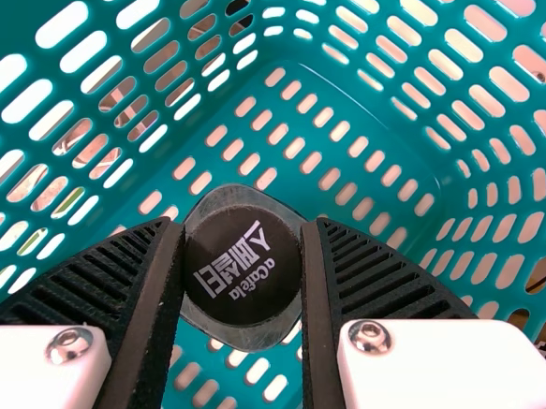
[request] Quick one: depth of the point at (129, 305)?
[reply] It's about 3.3 inches away.
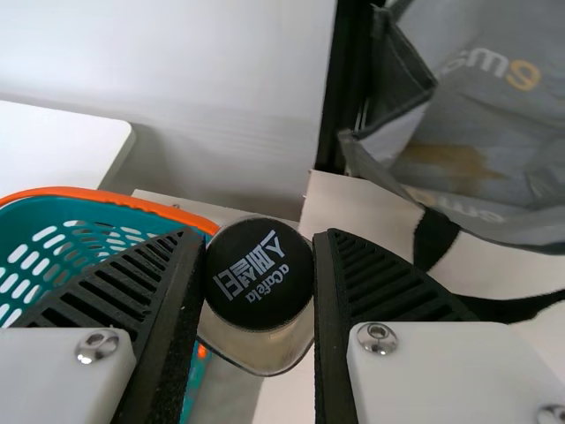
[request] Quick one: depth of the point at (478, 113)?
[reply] It's about 19.4 inches away.
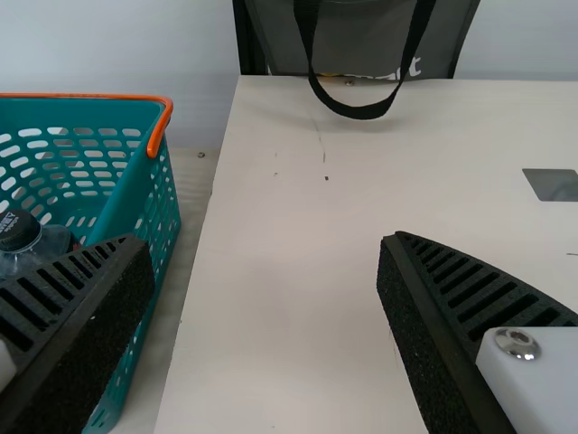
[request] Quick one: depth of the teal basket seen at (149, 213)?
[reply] It's about 15.1 inches away.
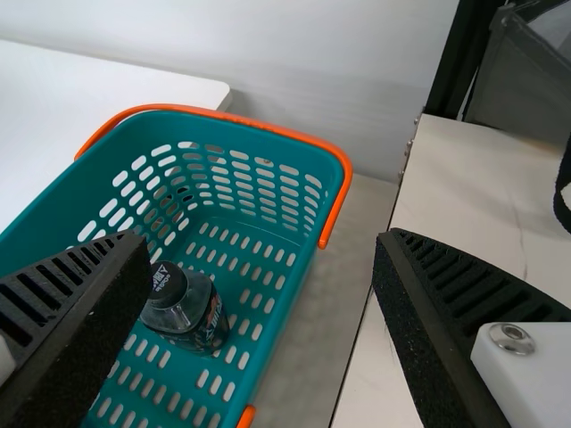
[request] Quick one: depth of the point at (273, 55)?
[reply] It's about 25.9 inches away.
